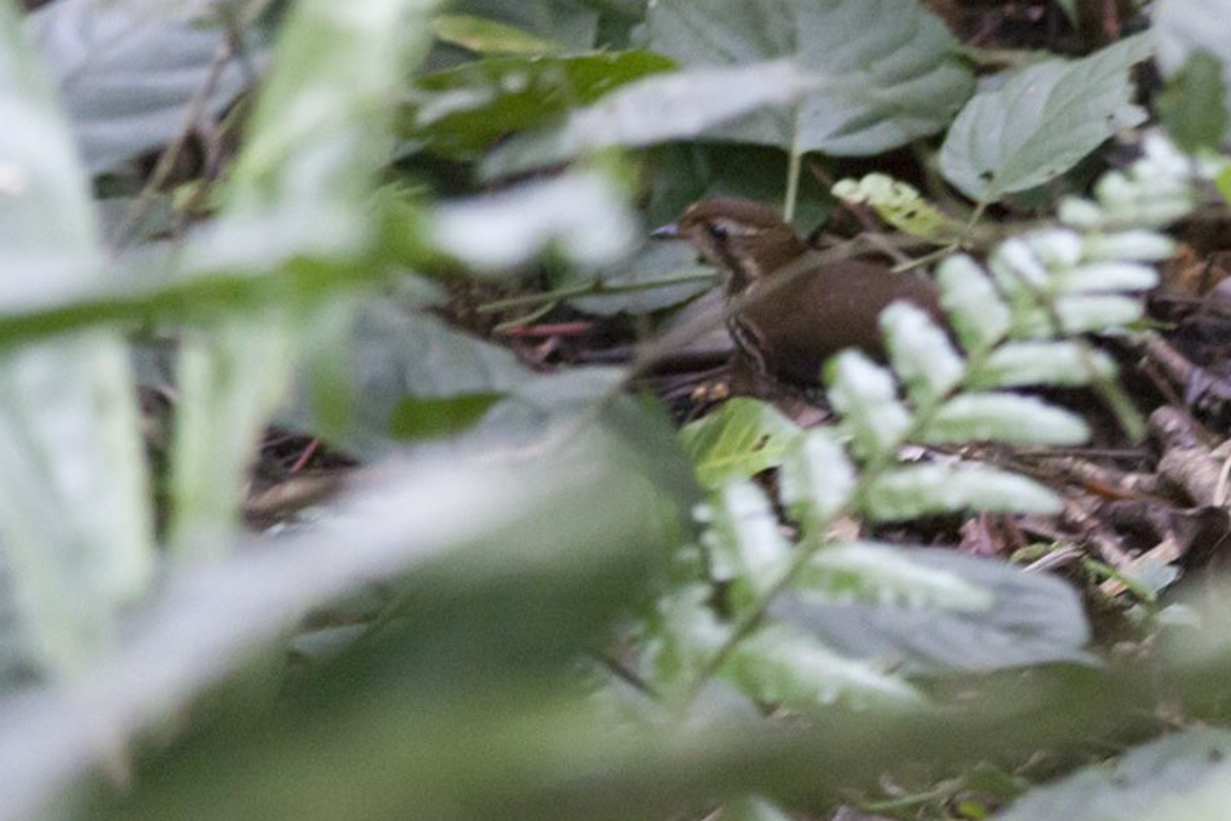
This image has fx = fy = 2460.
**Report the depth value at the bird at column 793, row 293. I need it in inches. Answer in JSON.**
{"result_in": 53.1}

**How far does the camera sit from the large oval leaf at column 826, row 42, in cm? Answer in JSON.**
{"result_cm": 134.8}

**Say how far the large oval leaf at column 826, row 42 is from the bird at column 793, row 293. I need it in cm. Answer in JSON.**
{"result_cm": 13.8}

